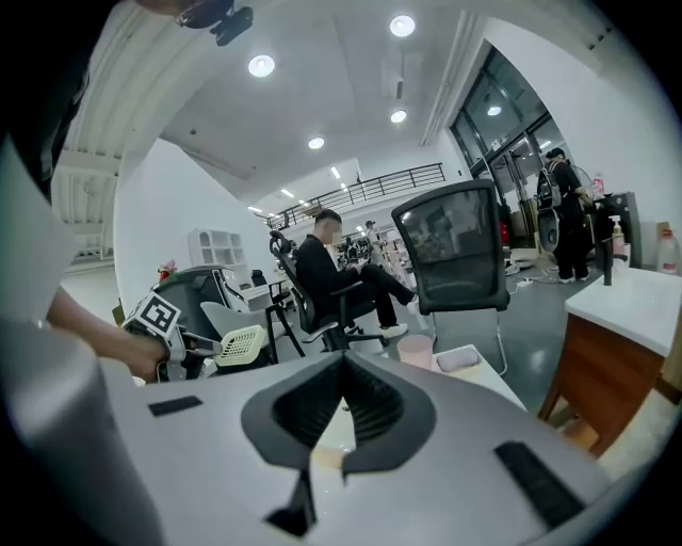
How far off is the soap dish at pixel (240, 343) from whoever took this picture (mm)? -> 299mm
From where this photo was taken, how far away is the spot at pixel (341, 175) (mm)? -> 6201mm
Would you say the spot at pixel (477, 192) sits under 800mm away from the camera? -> Yes
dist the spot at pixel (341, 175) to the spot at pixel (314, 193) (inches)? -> 55.8in
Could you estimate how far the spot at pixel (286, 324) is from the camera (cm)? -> 106.9cm
